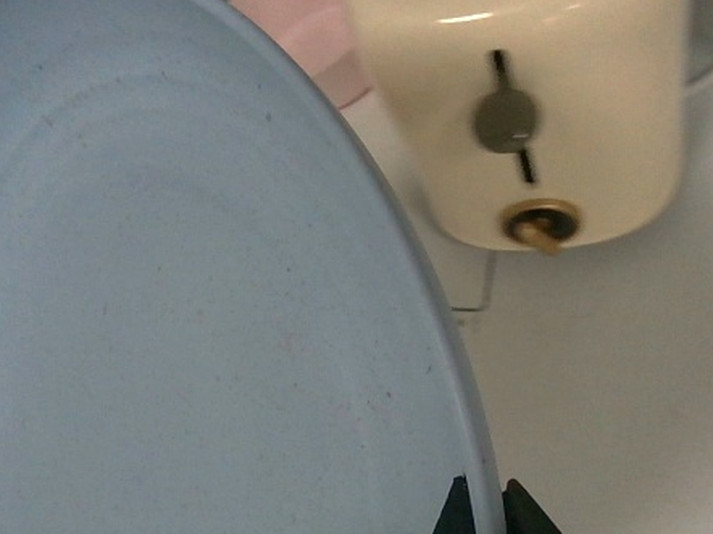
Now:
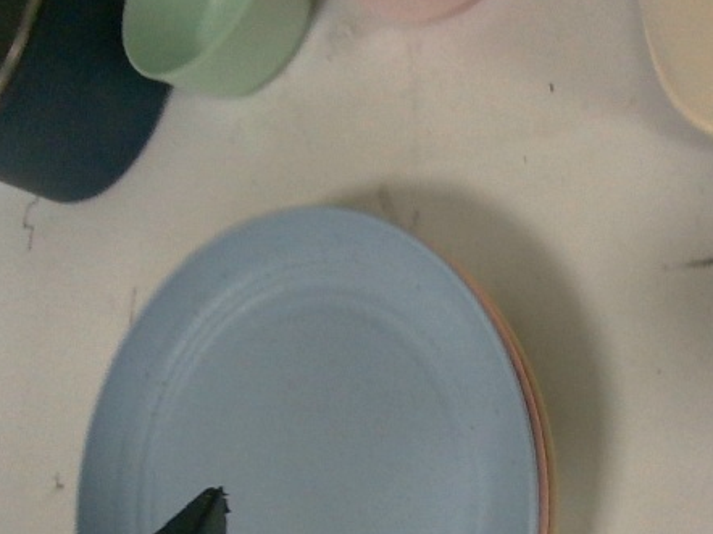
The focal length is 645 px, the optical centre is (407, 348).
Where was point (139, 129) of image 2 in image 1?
hidden
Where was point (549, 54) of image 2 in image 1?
hidden
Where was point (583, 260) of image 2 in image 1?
hidden
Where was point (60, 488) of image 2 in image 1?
out of view
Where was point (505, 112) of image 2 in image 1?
hidden
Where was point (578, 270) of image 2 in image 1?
hidden
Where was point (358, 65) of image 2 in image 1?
hidden
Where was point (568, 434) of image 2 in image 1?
hidden
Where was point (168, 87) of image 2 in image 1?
hidden
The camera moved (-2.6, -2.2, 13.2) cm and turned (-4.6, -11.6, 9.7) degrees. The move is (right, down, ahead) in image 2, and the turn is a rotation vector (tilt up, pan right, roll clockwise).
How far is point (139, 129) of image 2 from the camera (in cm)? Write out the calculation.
Same point in image 1: hidden, so can't triangulate
Depth by eye ~ 41.7 cm
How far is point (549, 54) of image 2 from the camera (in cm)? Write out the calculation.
Same point in image 1: hidden, so can't triangulate
Depth by eye ~ 27.1 cm
